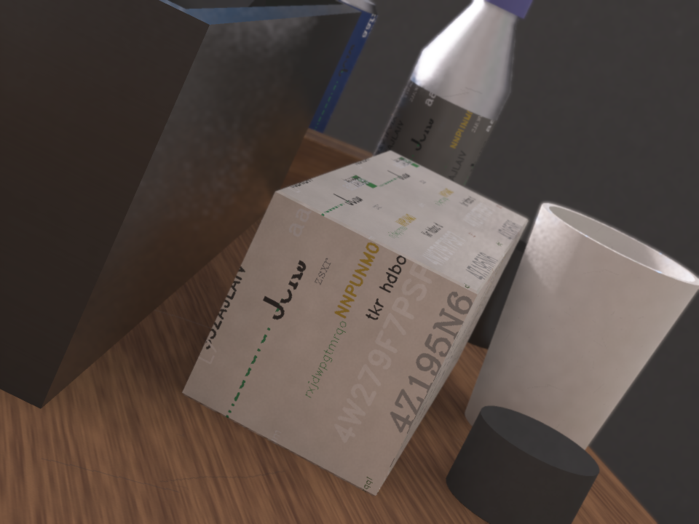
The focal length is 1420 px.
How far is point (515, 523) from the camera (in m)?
0.48
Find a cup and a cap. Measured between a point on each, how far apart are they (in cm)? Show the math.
Cup: pixel (579, 323), depth ≈ 54.8 cm
Cap: pixel (520, 471), depth ≈ 47.7 cm
Difference across the image ≈ 5.6 cm
Depth difference = 54.8 − 47.7 = 7.1 cm
Distance = √(difference across the image² + depth difference²) = √(5.6² + 7.1²) = 9.0 cm
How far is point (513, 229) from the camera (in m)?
0.59
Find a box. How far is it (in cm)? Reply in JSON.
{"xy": [353, 312], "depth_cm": 45.0}
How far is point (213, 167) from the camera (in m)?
0.51
